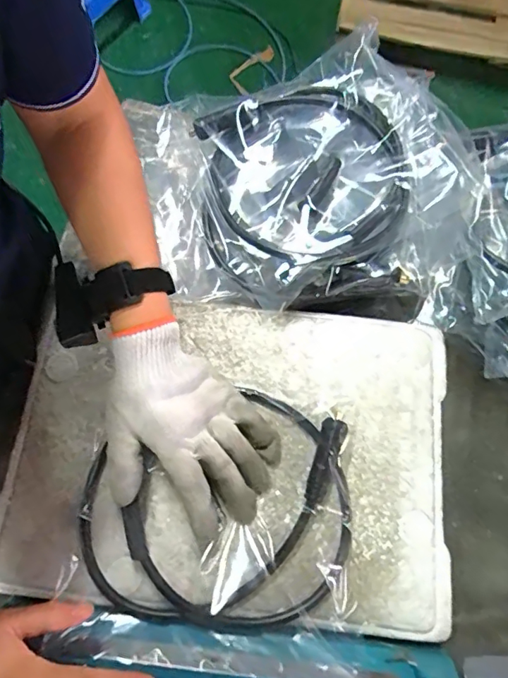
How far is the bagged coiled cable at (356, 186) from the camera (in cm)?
52.7
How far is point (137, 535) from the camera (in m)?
0.398
